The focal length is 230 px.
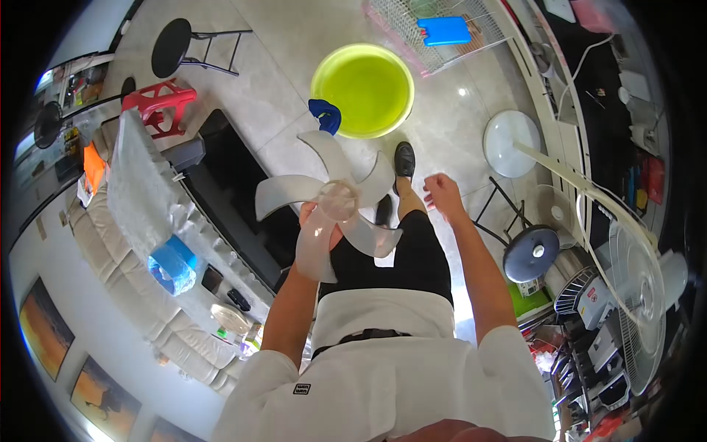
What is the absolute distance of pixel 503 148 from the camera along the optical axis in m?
0.896

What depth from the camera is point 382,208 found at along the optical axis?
1.197 meters

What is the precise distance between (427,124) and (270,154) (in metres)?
0.838

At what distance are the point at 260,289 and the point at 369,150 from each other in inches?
32.03

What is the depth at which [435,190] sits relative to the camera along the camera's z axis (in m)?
0.502

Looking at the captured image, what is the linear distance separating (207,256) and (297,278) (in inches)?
19.03

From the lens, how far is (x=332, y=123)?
74.5 centimetres

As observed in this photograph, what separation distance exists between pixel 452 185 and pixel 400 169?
0.617 meters

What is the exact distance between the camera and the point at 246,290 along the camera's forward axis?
75.2 centimetres

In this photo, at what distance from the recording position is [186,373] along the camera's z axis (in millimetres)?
1467

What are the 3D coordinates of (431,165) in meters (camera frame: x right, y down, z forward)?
(0.372, -0.322, 1.062)

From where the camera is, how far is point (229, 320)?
0.822 meters

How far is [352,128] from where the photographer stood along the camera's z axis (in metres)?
0.766

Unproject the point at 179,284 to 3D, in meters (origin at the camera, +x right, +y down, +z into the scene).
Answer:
(-0.646, 0.200, 0.620)

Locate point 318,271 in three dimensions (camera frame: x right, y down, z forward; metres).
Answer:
(-0.077, 0.085, 0.451)

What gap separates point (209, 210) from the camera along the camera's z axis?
1649mm

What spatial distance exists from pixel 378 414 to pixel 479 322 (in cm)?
29.8

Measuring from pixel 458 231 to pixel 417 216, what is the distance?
1.203ft
